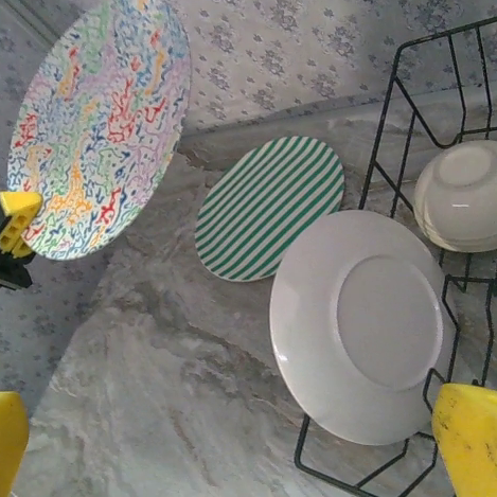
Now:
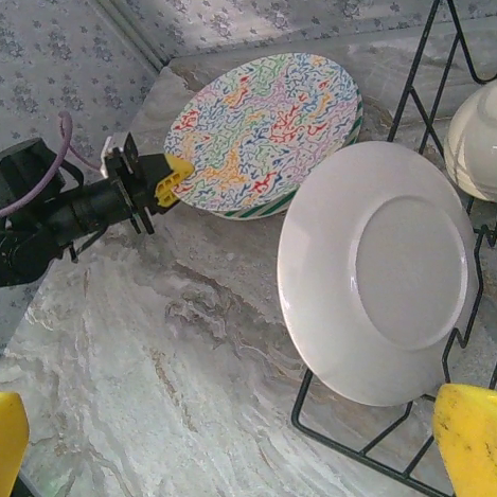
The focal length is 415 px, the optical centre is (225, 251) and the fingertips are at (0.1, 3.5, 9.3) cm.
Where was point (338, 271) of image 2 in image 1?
[323, 323]
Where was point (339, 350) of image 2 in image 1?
[332, 394]
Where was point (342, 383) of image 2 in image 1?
[339, 425]
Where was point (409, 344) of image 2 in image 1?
[395, 386]
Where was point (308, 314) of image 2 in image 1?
[300, 363]
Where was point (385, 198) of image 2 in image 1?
[359, 258]
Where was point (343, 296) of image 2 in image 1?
[329, 345]
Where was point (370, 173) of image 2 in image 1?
[345, 237]
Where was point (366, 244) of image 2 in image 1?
[345, 298]
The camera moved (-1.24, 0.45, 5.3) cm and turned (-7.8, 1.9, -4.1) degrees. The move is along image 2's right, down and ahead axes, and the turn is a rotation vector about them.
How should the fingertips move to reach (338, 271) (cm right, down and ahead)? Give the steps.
In image 1: (323, 323)
Lens distortion: small
Corrected for the turn = (323, 323) rotated by (7.8, -1.9, 4.1) degrees = (304, 272)
Shift in x = 304 - 338 = -34 px
Pixels from centre = 304 - 225 = 79 px
Depth = (focal length · move right - pixels from centre · move ahead) / shift = (415 · (-1.24) - 79 · 5.3) / (-34) = (-514.6 - 418.7) / (-34) = -933.3 / (-34) = 27.4 cm
Right of the camera = (x - centre x) · depth / focal length = (338 - 225) · 27.4 / 415 = 7.5 cm
Down from the camera = (y - centre y) · depth / focal length = (271 - 251) · 27.4 / 415 = 1.3 cm
Offset = (right, down, depth) - fingertips = (7.5, 1.3, 27.4) - (0.1, 3.5, 9.3) = (7.4, -2.2, 18.1) cm
Would closing now pinch that exact spot? no
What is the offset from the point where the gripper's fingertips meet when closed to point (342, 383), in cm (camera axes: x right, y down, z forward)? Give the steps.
In image 1: (339, 425)
Lens distortion: small
Corrected for the turn = (339, 425) rotated by (7.8, -1.9, 4.1) degrees = (309, 367)
Shift in x = 309 - 342 = -33 px
Pixels from centre = 309 - 225 = 84 px
Depth = (focal length · move right - pixels from centre · move ahead) / shift = (415 · (-1.24) - 84 · 5.3) / (-33) = (-514.6 - 445.2) / (-33) = -959.8 / (-33) = 29.1 cm
Right of the camera = (x - centre x) · depth / focal length = (342 - 225) · 29.1 / 415 = 8.2 cm
Down from the camera = (y - centre y) · depth / focal length = (383 - 251) · 29.1 / 415 = 9.3 cm
Offset = (right, down, depth) - fingertips = (8.2, 9.3, 29.1) - (0.1, 3.5, 9.3) = (8.1, 5.8, 19.8) cm
Would closing now pinch that exact spot? no
